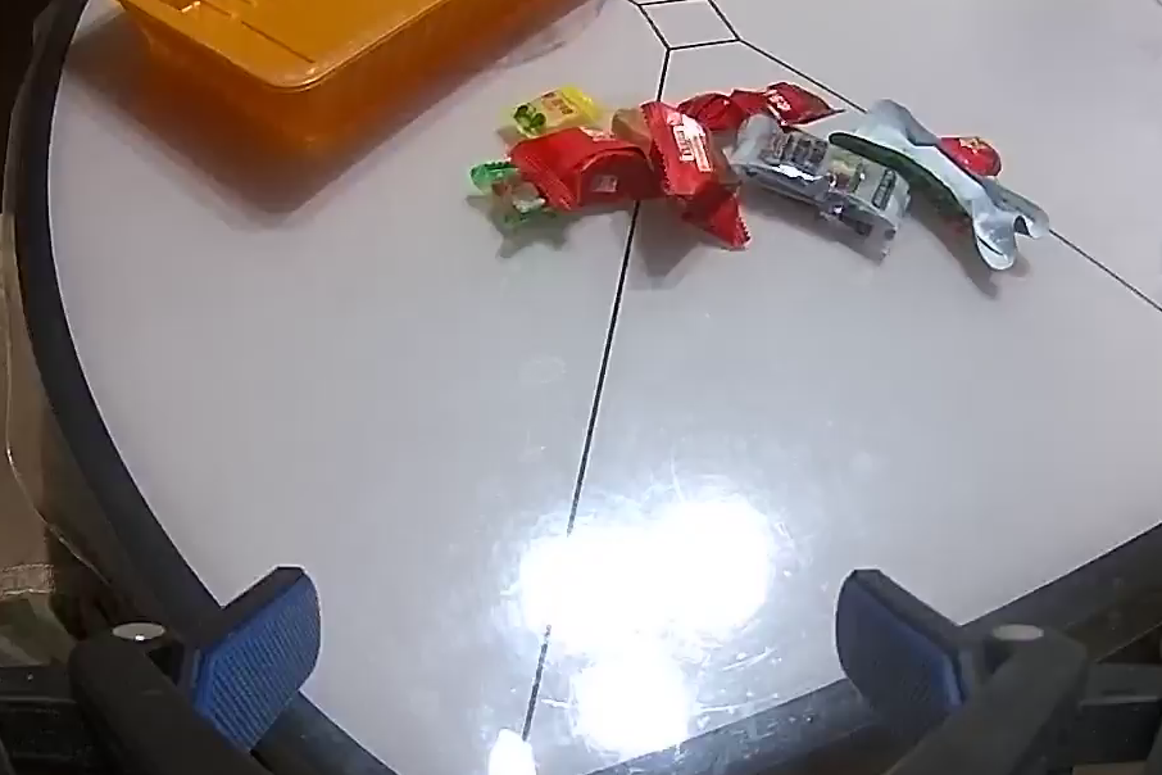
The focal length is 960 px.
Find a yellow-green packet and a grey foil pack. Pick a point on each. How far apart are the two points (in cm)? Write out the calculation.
Yellow-green packet: at (557, 108), depth: about 46.2 cm
Grey foil pack: at (829, 180), depth: about 43.2 cm
Difference across the image: about 13.4 cm
Depth difference = 46.2 - 43.2 = 3.0 cm
Total distance = sqrt(difference across the image^2 + depth difference^2) = sqrt(13.4^2 + 3.0^2) = 13.7 cm
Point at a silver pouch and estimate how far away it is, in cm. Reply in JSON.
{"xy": [954, 180], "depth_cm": 44.1}
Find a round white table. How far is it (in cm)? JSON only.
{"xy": [858, 361], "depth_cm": 40.6}
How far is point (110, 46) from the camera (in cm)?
49.7
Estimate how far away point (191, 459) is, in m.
0.35
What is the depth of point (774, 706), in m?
0.32
